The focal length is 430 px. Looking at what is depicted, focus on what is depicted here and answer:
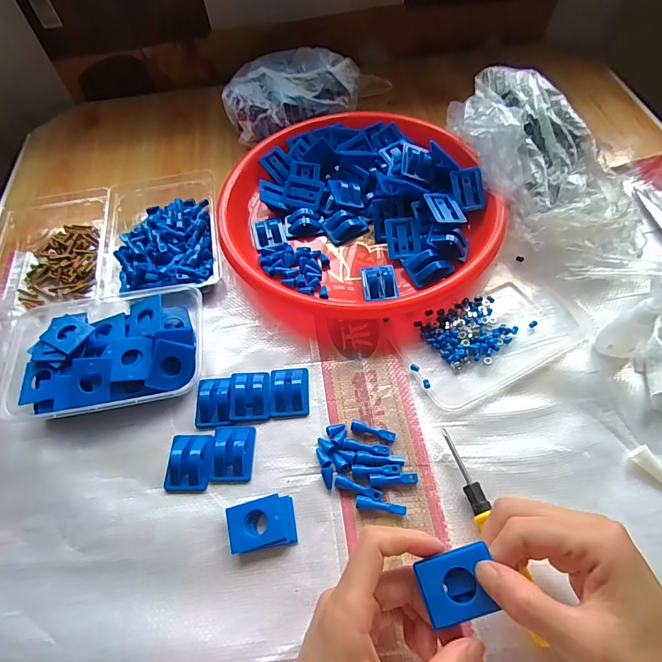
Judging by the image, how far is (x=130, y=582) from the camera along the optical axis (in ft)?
0.995

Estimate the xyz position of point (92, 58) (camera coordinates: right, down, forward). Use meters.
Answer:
(-0.358, -0.410, 0.642)

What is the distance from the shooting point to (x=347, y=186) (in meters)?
0.472

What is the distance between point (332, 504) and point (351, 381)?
105 mm

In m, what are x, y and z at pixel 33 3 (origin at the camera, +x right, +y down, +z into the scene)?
(-0.398, -0.438, 0.570)

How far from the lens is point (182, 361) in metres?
0.374

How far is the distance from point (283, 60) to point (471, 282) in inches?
15.83

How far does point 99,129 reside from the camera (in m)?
0.629

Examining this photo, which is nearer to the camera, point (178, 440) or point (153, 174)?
point (178, 440)

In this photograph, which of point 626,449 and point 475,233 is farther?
point 475,233

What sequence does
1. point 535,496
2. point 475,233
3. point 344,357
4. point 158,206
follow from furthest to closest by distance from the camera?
1. point 158,206
2. point 475,233
3. point 344,357
4. point 535,496

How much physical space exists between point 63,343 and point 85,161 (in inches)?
12.91

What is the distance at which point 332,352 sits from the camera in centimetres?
39.9

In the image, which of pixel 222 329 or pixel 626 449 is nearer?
pixel 626 449

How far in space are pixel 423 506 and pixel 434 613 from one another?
9.1 cm

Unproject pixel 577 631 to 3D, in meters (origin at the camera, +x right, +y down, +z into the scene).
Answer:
(0.117, 0.143, 0.203)

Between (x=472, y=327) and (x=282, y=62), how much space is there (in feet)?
1.449

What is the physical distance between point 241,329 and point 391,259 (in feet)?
0.556

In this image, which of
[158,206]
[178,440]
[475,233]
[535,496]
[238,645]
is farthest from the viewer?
[158,206]

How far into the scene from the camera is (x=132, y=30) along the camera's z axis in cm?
62.3

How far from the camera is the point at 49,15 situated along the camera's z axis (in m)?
0.585

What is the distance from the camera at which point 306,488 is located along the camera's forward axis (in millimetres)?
334

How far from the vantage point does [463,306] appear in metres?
0.408
